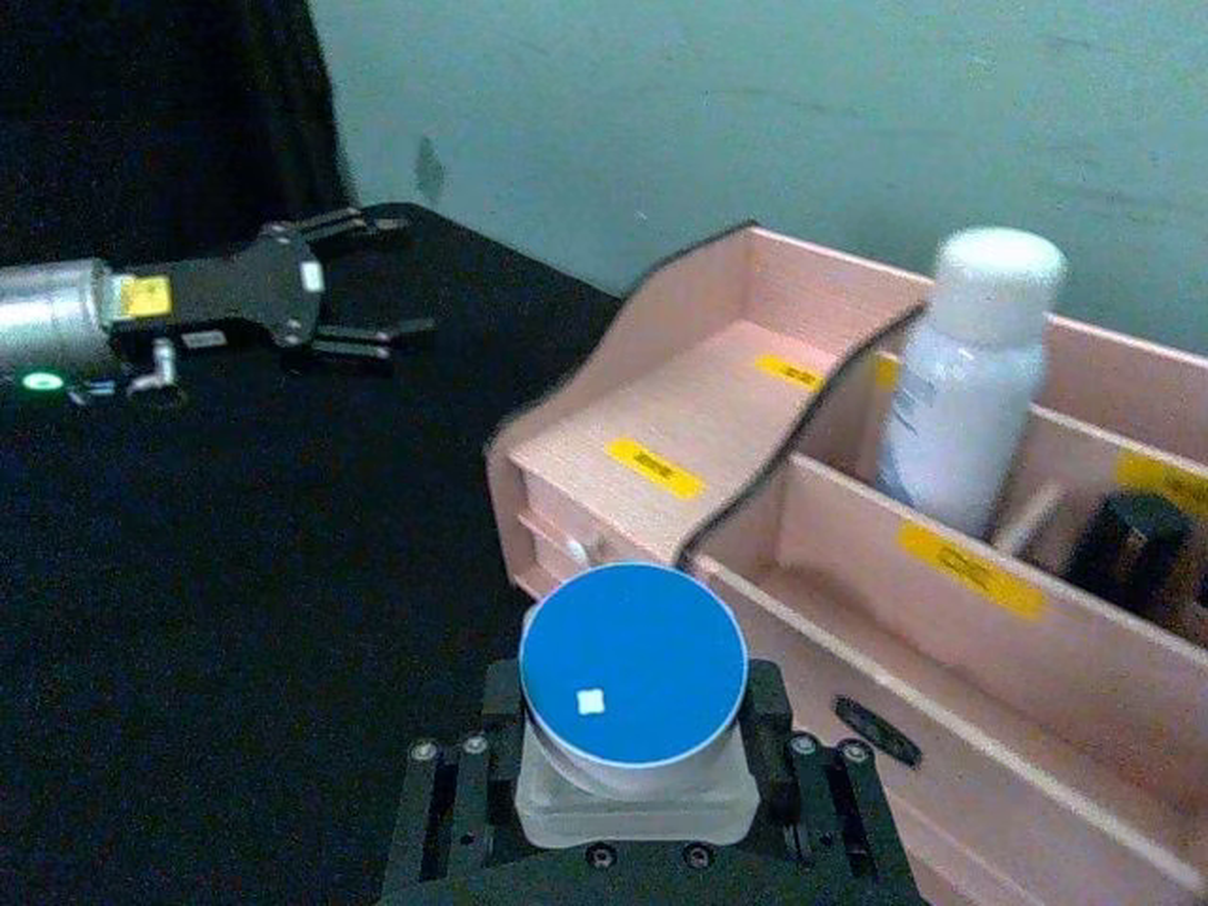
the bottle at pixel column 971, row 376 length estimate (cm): 9.9
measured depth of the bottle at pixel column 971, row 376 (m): 0.236
